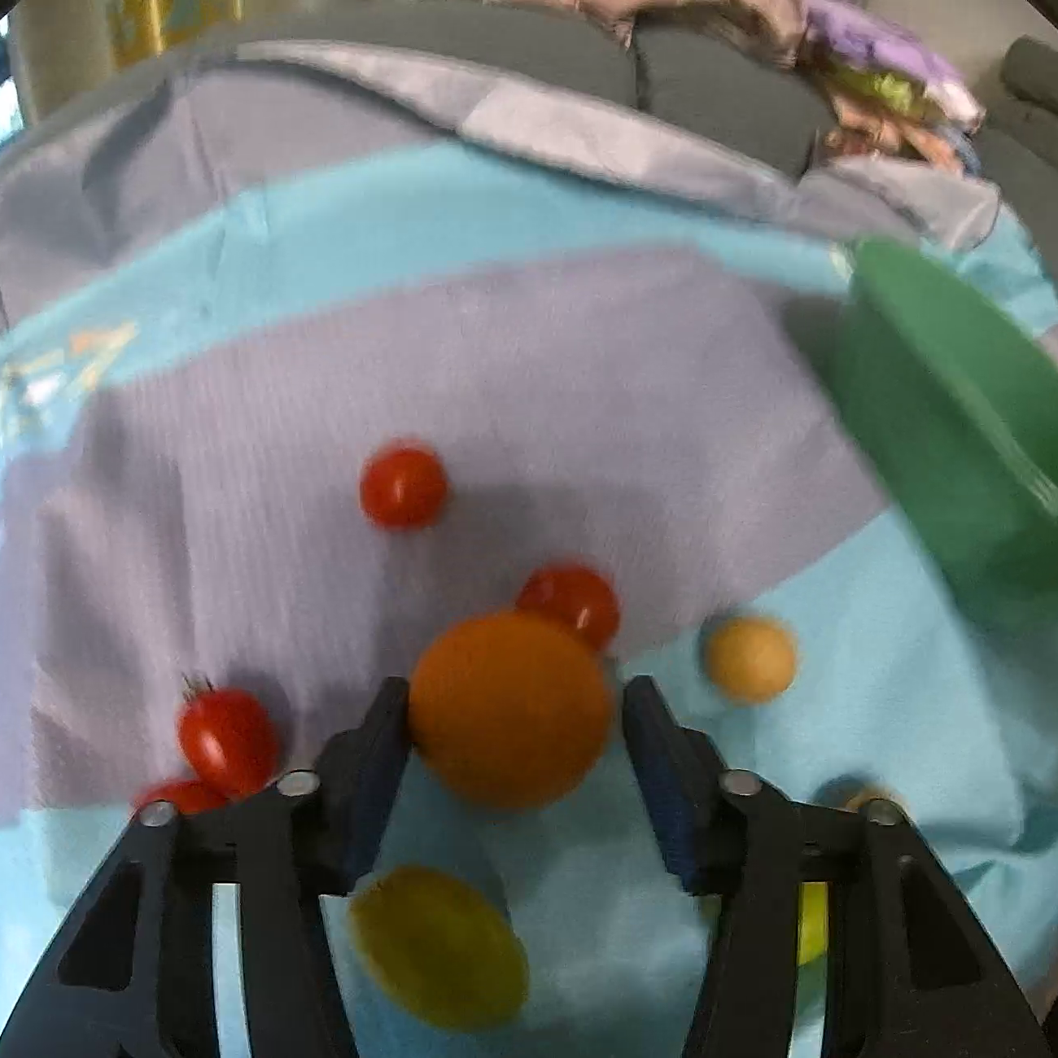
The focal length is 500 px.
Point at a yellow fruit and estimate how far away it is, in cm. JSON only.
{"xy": [439, 944], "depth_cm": 7.5}
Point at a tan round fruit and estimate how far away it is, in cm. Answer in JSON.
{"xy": [749, 657], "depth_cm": 12.3}
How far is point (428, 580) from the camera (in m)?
0.150
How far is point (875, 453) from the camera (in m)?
0.147
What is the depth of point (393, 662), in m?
0.138
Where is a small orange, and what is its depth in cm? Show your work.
Location: (509, 708)
Opposite edges: (434, 641), (585, 776)
Size in the image = √((585 - 434)² + (776 - 641)²) = 203 px
True size ≈ 4.3 cm
Distance from the camera = focal length × true size / size in the image = 500 × 4.3 / 203 = 10.6 cm
